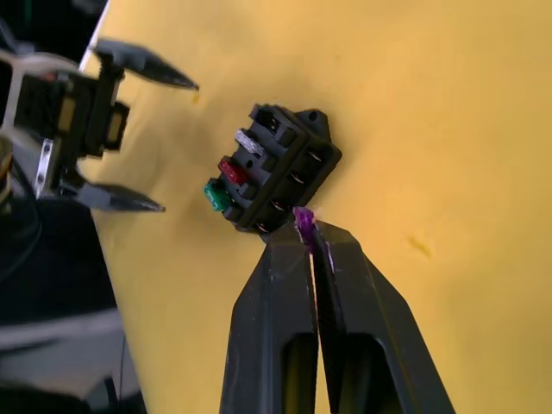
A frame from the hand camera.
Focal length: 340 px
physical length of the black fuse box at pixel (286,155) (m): 0.077
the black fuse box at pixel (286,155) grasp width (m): 0.050
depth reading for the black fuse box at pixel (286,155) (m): 0.166
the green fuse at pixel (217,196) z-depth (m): 0.187
